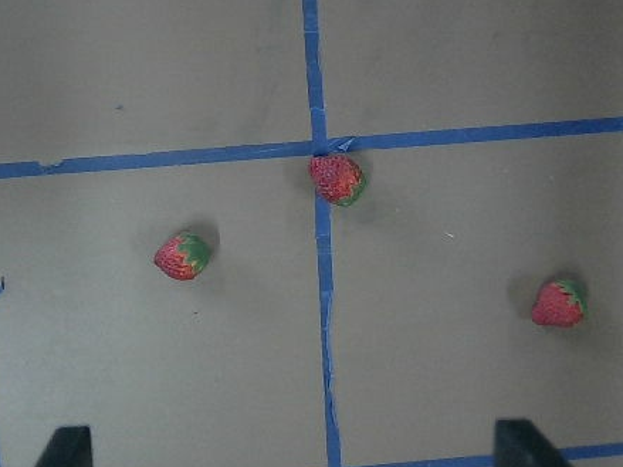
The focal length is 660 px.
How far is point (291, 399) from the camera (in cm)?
46.8
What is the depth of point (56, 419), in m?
0.46
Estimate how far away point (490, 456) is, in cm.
48.2
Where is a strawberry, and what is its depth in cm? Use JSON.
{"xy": [339, 180], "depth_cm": 41.9}
